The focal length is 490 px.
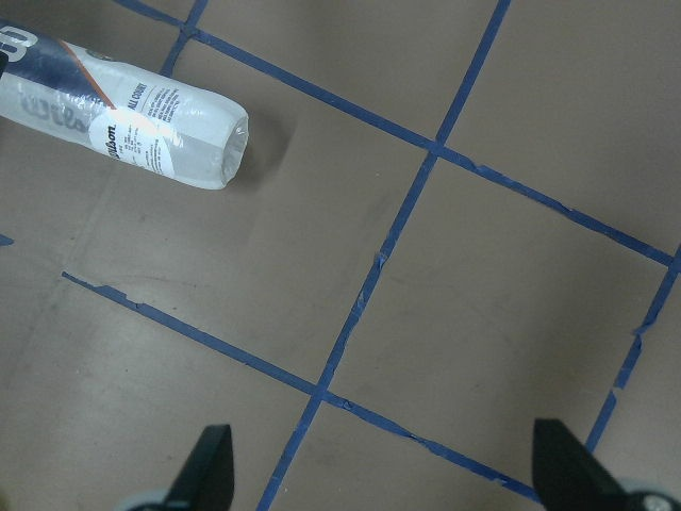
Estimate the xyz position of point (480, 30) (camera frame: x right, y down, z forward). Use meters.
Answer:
(0.117, -0.195, 0.430)

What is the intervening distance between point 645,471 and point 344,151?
38.8 cm

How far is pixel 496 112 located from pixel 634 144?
0.125m

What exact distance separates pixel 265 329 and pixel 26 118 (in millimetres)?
251

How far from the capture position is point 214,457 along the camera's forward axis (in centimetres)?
12.6

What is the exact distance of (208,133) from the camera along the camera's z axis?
1.187 ft

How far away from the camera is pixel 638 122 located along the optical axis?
43.1cm

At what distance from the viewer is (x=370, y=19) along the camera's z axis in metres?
0.431

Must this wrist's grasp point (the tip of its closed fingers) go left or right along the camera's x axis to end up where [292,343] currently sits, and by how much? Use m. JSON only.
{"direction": "left", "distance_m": 0.059}

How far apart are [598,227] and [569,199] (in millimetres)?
35

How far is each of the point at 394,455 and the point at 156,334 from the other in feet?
0.768

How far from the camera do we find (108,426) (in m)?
0.433

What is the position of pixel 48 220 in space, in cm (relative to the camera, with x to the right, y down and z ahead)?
(-26.3, -2.8, 43.2)

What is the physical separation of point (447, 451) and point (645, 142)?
12.72 inches

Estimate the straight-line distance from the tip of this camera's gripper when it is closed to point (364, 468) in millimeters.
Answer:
303

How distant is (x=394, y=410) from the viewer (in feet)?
1.419

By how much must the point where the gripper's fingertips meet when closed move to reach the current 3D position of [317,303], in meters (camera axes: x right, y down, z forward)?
(-0.036, -0.015, 0.272)

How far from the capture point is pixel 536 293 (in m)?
0.432

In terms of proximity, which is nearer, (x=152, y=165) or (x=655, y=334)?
(x=152, y=165)

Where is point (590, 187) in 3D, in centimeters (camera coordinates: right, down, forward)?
(21.3, -5.6, 43.1)

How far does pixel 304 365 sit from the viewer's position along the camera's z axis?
0.432 meters

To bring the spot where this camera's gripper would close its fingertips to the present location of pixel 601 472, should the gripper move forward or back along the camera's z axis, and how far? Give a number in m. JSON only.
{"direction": "back", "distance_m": 0.044}

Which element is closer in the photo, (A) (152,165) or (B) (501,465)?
(A) (152,165)

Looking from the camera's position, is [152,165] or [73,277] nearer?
[152,165]

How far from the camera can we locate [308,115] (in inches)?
16.98
